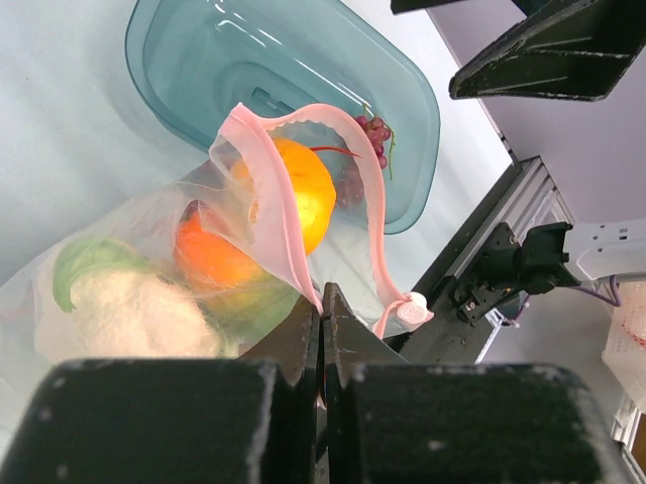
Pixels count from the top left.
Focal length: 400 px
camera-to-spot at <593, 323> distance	0.816m
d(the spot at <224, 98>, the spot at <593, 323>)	0.835m
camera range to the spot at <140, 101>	0.403m
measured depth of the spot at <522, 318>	0.687m
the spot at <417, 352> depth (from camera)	0.543m
